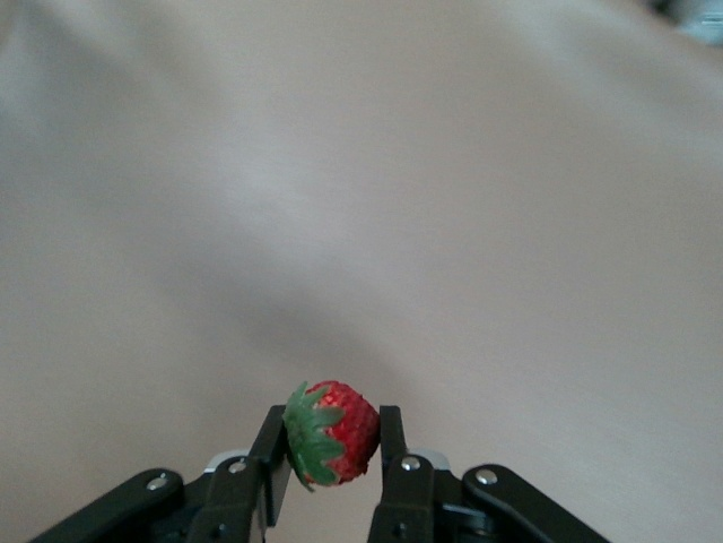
1. How far is point <133, 282> from me, looking through this camera in mm?
320
2. How far is point <353, 17> from me, looking through this camera in mm?
350
3. How far is point <695, 210> from me, looking through this camera in mm?
267
4. How far is point <687, 86> from me, looking through this camera in mm?
288
5. How far is point <266, 263> from me, looking through this camera in mm?
306
6. How far is point <576, 61> from me, looking through this camera in mm?
307
7. So how far away from us is point <615, 396> in this picture in mm?
249
